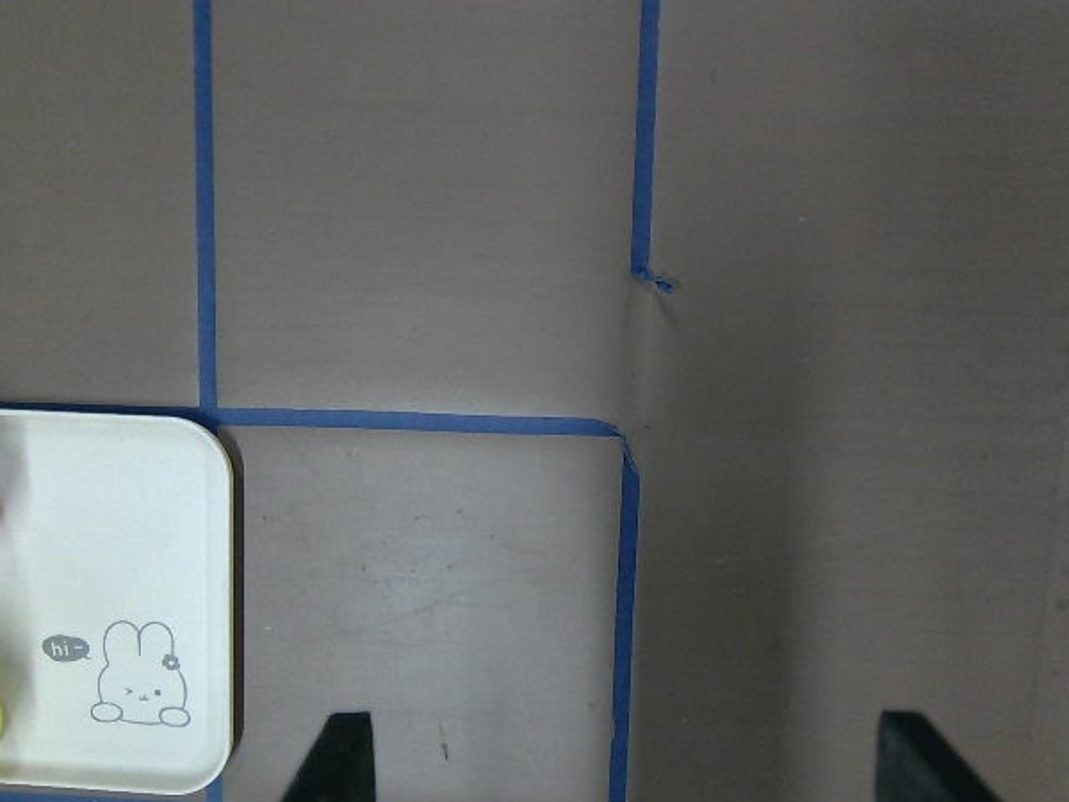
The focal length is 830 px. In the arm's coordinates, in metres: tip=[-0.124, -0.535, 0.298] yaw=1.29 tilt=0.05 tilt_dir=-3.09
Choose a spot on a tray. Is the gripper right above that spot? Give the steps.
Tray: at (111, 503)
Where the gripper would land: (605, 497)
Error right in the image ≈ -0.284 m
Error up in the image ≈ 0.001 m
Image right, in the arm's axes = (cos(yaw), sin(yaw)) = (cos(1.29), sin(1.29)) = (0.277, 0.961)
Image up, in the arm's axes = (-sin(yaw), cos(yaw)) = (-0.961, 0.277)
Move = error right * image right + error up * image up = -0.284 * (0.277, 0.961) + 0.001 * (-0.961, 0.277) = (-0.080, -0.273) m
Goal = tip + move = (-0.124, -0.535) + (-0.080, -0.273) = (-0.204, -0.808) m
Length of the move = sqrt((-0.080)^2 + (-0.273)^2) = 0.284 m
Lined up (within 0.02 m)? 0.284 >= 0.02, so no
